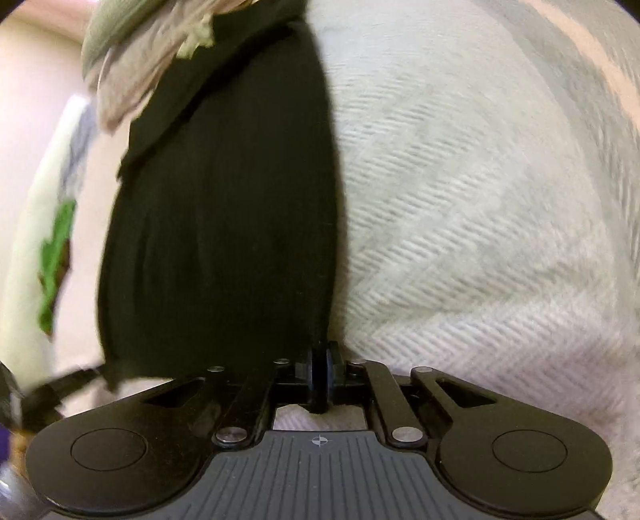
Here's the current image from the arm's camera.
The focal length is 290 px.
Depth reading at the point at 325,254? 0.138 m.
Is the point at 373,439 farther from the camera than the point at 339,270, or is it the other way around? The point at 339,270.
Is it the point at 226,392 or the point at 231,223 that's closer to the camera? The point at 226,392.
For this image, determine the depth of the point at 67,221. 0.738 m.
What is the distance between the point at 231,223 and the point at 226,392, measured point to point? 0.116 m.
